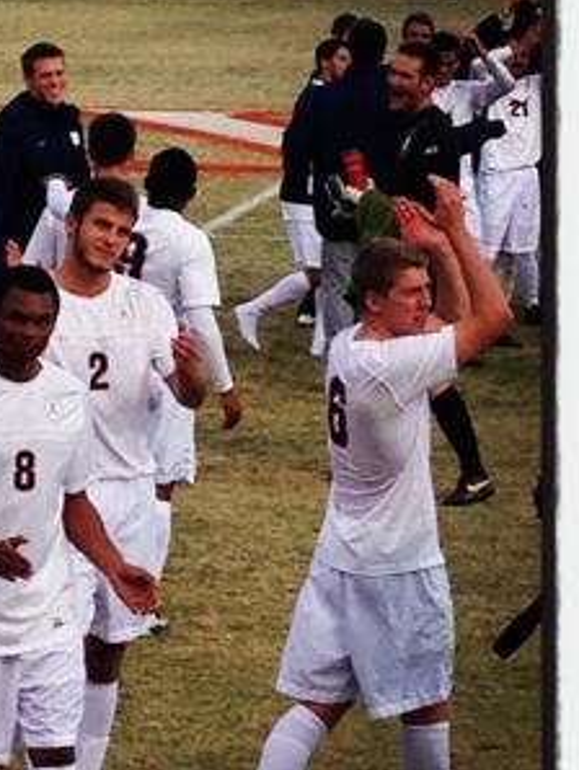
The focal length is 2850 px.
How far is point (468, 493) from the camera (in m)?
15.30
